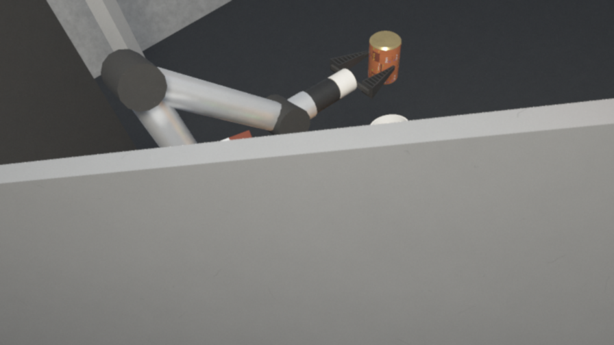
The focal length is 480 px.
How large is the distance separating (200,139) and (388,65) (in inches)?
73.78

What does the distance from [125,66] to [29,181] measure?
19.38 inches

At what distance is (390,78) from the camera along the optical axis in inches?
45.73

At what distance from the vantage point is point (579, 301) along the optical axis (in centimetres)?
34.4

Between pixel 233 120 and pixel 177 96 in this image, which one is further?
pixel 233 120

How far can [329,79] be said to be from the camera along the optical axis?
1.07 m

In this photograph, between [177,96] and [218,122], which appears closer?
[177,96]

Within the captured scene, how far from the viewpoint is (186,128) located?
0.90m

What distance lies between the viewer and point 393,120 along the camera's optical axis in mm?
1074

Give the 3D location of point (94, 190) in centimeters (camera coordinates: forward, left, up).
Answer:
(31.6, 14.0, -1.2)

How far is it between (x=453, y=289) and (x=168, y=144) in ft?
2.15

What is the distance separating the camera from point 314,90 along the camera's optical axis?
1.05 meters

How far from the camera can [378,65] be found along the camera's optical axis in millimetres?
1132

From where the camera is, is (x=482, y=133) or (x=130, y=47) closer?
(x=482, y=133)

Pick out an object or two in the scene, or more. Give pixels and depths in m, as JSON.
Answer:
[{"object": "can", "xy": [384, 54], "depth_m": 1.103}]

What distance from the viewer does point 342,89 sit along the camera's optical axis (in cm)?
107.7

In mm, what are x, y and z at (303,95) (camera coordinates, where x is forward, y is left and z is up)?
(1041, 7, 169)

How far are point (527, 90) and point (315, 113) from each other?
1.84 meters
